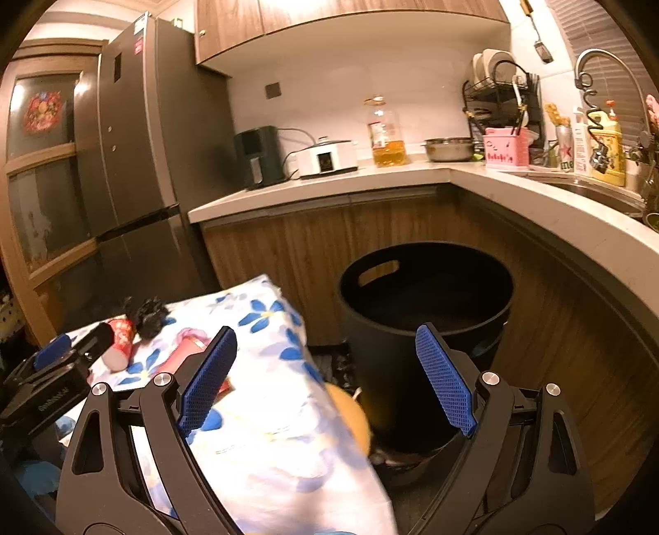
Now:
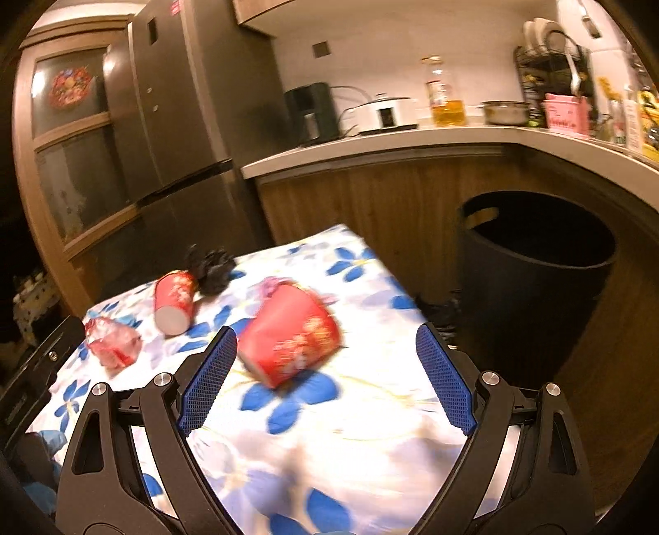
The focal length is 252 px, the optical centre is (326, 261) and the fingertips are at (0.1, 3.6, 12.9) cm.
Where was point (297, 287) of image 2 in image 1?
[195, 340]
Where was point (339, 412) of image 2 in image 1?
[221, 439]
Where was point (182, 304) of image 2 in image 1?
[122, 346]
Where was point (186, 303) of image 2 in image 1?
[125, 345]
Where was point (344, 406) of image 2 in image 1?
[225, 435]
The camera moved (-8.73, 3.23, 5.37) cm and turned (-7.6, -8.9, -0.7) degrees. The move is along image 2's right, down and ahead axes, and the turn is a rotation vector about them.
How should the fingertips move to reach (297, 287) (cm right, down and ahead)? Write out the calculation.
Same point in image 1: (195, 340)
Lens distortion: too large to triangulate
Depth by eye ≈ 23.5 cm
Right of the camera = (x - centre x) * depth / focal length = (297 - 326) * 23.5 / 252 = -2.7 cm
Down from the camera = (y - centre y) * depth / focal length = (287 - 261) * 23.5 / 252 = 2.4 cm
From the fingertips = (right, down, depth) - fingertips = (-2.7, 2.4, 23.5) - (0.1, 3.6, 12.9) = (-2.8, -1.2, 10.6) cm
Between the fingers? no
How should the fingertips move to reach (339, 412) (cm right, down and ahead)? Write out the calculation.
Same point in image 1: (221, 439)
Lens distortion: too large to triangulate
Depth by eye ≈ 17.4 cm
Right of the camera ≈ 1.1 cm
Down from the camera ≈ 12.0 cm
From the fingertips = (right, down, depth) - fingertips = (1.1, 12.0, 17.4) - (0.1, 3.6, 12.9) = (1.0, 8.4, 4.5) cm
Between the fingers? no
